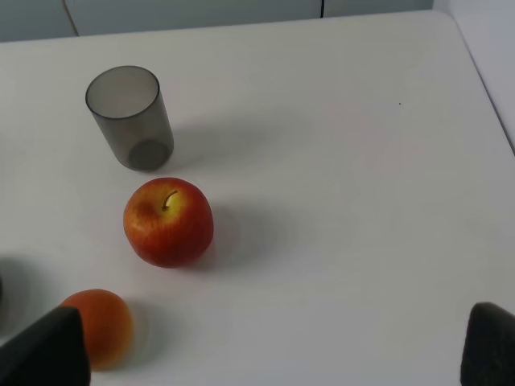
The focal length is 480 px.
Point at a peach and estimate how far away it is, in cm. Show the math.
Pixel: (100, 326)
Endpoints: (87, 290), (120, 360)
Size in pixels = √((120 − 87)² + (360 − 290)²) = 77 px
Actual size ≈ 6.4 cm
Distance from the camera = focal length × actual size / size in pixels = 480 × 6.4 / 77 = 39.9 cm
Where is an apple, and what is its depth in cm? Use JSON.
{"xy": [167, 223], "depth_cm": 40.9}
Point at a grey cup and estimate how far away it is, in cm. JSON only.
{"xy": [129, 117], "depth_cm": 43.8}
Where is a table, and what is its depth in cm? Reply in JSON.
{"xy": [362, 161], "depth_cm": 51.7}
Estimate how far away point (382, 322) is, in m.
0.428
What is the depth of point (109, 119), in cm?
43.8
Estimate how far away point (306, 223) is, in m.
0.481
